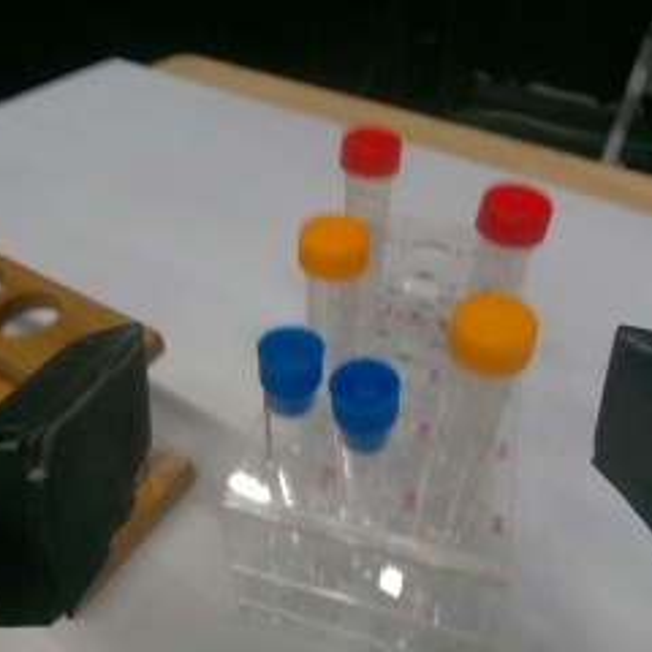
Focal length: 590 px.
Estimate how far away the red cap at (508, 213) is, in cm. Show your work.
Physical size ≈ 2.0 cm
Edge pixels: (481, 204), (548, 227)
Size in pixels = √((548 − 481)² + (227 − 204)²) = 71 px
Depth = focal length × physical size / size in pixels = 590 × 2.0 / 71 = 16.6 cm
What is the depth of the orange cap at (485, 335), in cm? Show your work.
Physical size ≈ 2.0 cm
Edge pixels: (449, 335), (536, 335)
Size in pixels = 536 − 449 = 87 px
Depth = focal length × physical size / size in pixels = 590 × 2.0 / 87 = 13.6 cm
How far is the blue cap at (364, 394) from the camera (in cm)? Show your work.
Physical size ≈ 2.1 cm
Edge pixels: (364, 359), (364, 452)
Size in pixels = 452 − 359 = 93 px
Depth = focal length × physical size / size in pixels = 590 × 2.1 / 93 = 13.3 cm
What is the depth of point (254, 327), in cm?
31.8
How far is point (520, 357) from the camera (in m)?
0.140
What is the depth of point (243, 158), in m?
0.458
